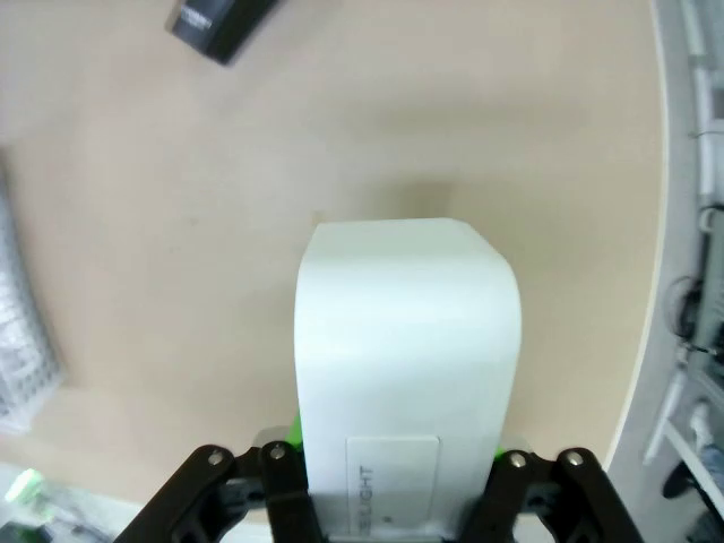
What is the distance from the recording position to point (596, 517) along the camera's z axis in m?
0.072

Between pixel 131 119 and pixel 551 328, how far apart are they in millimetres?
301

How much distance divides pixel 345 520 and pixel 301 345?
0.049 meters

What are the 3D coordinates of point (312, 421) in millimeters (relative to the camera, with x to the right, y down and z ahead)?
(-10, 29, 80)

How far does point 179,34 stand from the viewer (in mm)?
165

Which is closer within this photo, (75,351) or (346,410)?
(346,410)

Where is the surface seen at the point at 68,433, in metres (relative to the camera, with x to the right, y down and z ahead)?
(-0.305, 0.159, 0.326)

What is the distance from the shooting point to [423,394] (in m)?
0.078

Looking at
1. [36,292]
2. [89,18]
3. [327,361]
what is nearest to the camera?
[327,361]

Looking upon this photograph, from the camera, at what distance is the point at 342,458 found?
0.083m

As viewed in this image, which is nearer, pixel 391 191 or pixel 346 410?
pixel 346 410

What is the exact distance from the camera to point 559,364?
25.9 centimetres

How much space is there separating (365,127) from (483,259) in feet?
0.501

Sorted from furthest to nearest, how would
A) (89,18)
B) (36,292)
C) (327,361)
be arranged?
(36,292), (89,18), (327,361)

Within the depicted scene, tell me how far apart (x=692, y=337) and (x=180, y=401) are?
1.532 m

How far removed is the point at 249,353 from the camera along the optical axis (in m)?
0.268

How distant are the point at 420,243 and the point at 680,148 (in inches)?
52.93

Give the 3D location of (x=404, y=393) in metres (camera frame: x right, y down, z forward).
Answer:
(0.008, 0.022, 0.078)

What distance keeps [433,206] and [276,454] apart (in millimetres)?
165

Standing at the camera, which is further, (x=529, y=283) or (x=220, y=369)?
(x=220, y=369)

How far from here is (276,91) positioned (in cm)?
20.6

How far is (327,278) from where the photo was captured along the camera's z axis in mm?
78

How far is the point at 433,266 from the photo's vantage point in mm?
80
